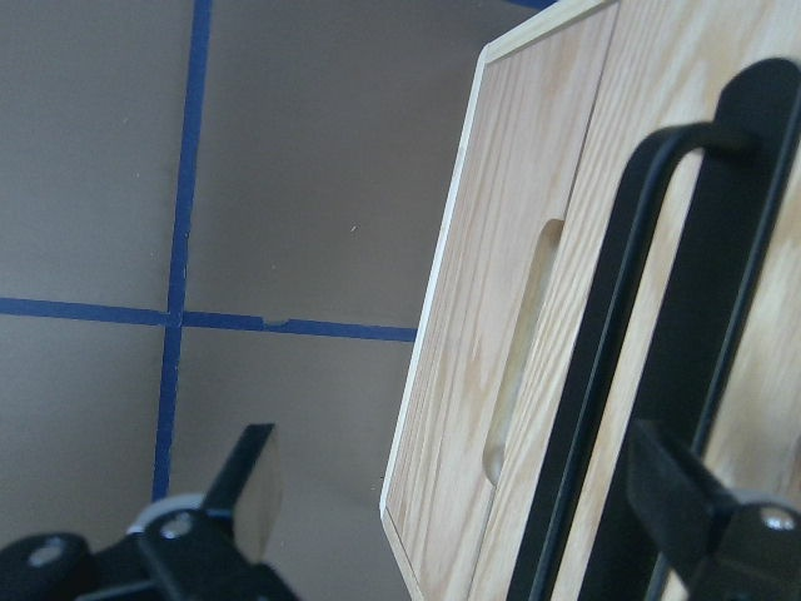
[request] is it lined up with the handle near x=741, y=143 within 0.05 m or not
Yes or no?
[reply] no
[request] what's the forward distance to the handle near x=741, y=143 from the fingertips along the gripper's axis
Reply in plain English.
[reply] Along the gripper's pointing direction, the handle near x=741, y=143 lies ahead of the fingertips by 0.7 cm.
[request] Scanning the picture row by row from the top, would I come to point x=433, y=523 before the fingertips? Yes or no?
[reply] No.
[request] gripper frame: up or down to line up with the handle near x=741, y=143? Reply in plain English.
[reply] In the gripper's own frame, pointing straight at the handle near x=741, y=143 requires the gripper to move up.
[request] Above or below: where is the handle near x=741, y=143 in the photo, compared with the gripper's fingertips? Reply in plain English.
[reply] The handle near x=741, y=143 appears above the gripper's fingertips in the photo.
